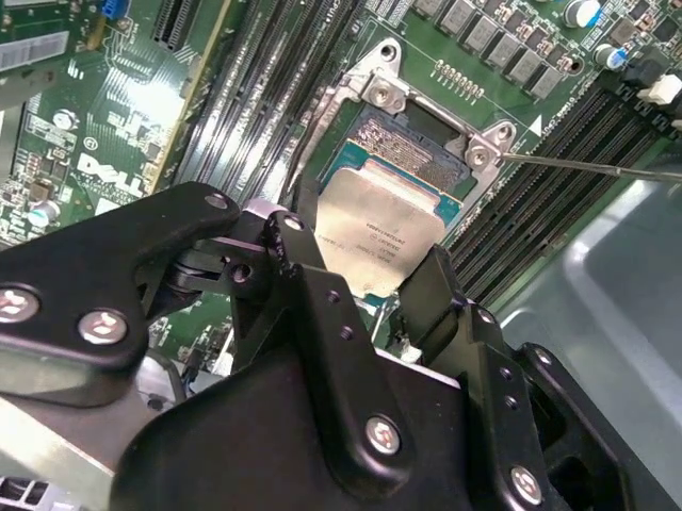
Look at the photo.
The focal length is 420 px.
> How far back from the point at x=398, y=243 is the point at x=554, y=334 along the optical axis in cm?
4.1
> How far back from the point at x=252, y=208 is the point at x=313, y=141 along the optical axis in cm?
4.5
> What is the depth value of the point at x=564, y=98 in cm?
16.1
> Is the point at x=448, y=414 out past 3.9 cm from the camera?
Yes.
